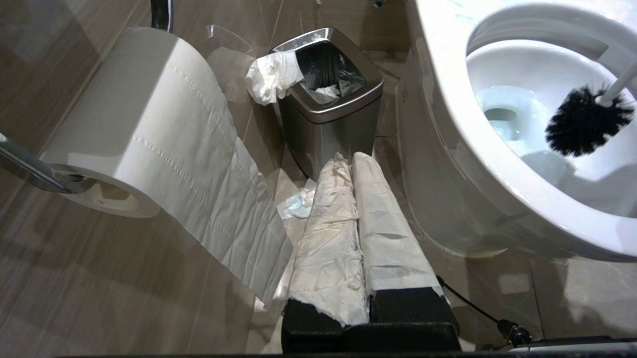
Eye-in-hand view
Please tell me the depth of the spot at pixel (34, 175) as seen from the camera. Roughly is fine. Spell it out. Fifteen centimetres.
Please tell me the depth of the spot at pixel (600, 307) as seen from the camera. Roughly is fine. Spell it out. Sixty-eight centimetres.
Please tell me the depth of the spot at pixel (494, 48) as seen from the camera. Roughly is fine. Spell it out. Fifty-seven centimetres.
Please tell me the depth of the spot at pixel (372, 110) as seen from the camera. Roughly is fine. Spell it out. Sixty-seven centimetres.
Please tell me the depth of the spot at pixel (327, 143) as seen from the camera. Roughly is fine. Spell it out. Seventy centimetres.
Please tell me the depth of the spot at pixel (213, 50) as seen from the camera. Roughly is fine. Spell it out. Forty-five centimetres.
